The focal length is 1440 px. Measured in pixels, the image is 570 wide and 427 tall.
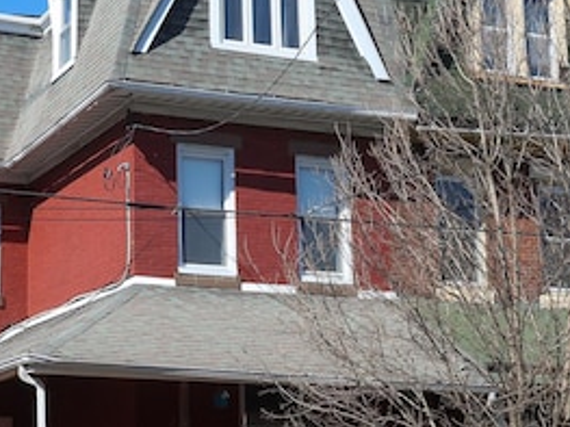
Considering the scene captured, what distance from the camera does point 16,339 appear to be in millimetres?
21896

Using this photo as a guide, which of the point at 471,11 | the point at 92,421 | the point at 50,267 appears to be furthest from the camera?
the point at 50,267

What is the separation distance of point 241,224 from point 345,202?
5.86 feet

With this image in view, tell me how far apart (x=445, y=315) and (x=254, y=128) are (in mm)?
5985

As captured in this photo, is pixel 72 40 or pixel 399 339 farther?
pixel 72 40

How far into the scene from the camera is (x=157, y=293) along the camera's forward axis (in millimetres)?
19893

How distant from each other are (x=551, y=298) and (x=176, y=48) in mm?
7390

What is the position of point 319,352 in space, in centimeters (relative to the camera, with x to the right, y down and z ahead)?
(43, 171, 1783)

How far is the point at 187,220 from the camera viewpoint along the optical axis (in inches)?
820

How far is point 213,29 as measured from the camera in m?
21.2

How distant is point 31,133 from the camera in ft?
77.3

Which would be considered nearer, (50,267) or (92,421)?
(92,421)

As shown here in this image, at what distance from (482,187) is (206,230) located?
6.00 metres

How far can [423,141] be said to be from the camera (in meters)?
20.1

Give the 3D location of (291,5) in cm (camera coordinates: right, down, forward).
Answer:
(10, -318, 2200)

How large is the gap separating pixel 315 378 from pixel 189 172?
4745 mm

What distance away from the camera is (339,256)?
21.0m

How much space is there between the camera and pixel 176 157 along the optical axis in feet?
68.2

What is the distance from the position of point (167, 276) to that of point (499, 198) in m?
5.85

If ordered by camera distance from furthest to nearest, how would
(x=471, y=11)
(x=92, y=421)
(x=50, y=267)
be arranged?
1. (x=50, y=267)
2. (x=92, y=421)
3. (x=471, y=11)

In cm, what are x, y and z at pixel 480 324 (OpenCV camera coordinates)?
(200, 113, 1484)

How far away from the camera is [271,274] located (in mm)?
21097
